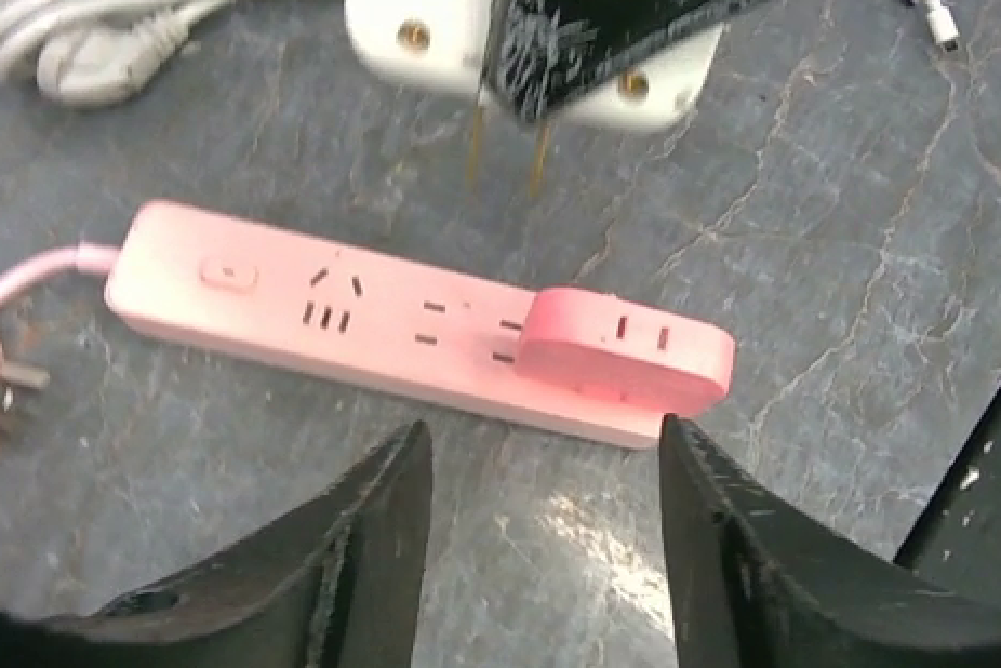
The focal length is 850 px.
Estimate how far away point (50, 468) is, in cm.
28.8
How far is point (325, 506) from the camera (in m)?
0.104
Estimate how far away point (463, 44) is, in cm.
14.7
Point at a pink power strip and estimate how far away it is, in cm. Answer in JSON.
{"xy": [574, 362], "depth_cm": 26.3}
